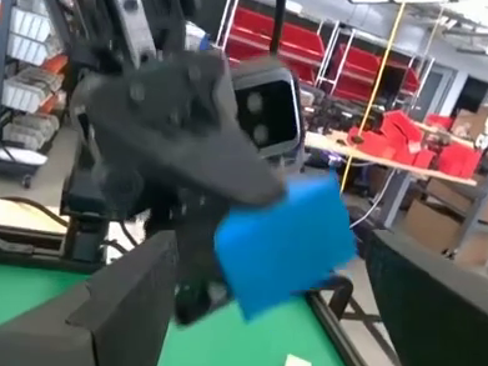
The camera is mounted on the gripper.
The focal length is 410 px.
Any idea how wide the block is (m)?
About 0.026 m
Okay, and how long is the block (m)?
About 0.039 m
what is distance of the block to the camera
Use m.
About 0.112 m
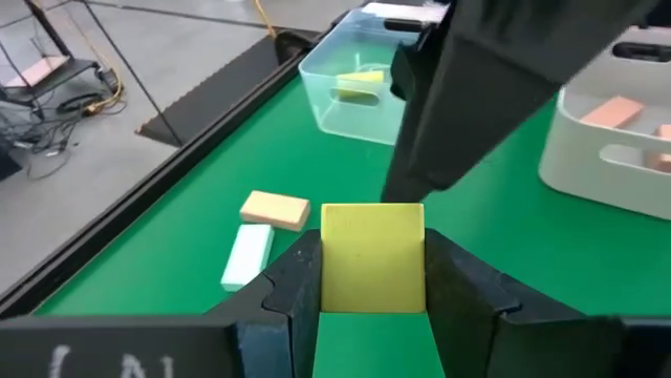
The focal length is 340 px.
Any idea how wide the tan block at pixel x=275, y=210 is (m)?
About 0.031 m
Okay, and how long is the tan block at pixel x=275, y=210 (m)?
About 0.065 m
what is distance of the tan block at pixel x=275, y=210 to the camera
Use m.
About 0.324 m
